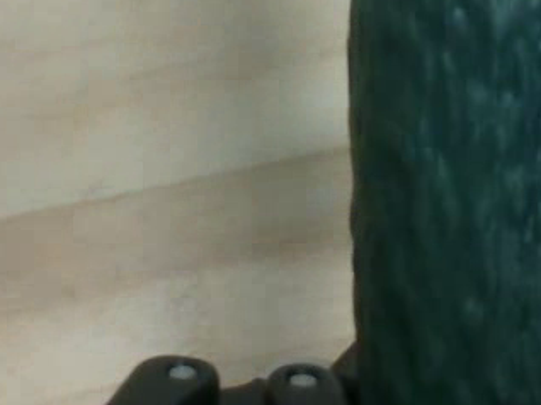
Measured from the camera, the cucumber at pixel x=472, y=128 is 12cm away.
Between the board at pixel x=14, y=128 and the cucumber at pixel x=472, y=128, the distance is 18cm.
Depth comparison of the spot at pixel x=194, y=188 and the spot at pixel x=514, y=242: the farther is the spot at pixel x=194, y=188.
